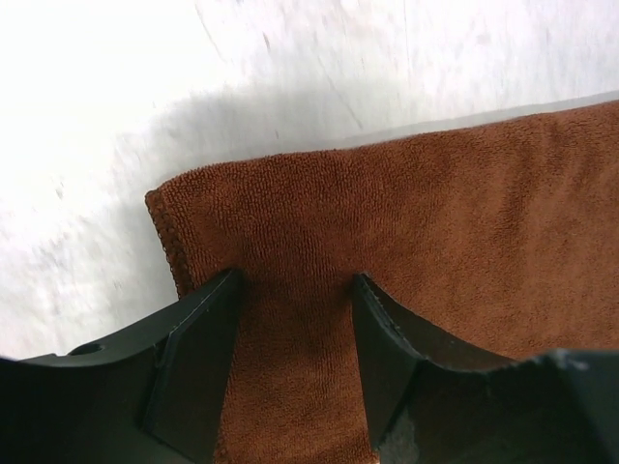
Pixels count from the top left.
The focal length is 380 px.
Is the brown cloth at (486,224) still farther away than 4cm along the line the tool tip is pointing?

Nope

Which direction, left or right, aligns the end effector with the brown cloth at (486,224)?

Right

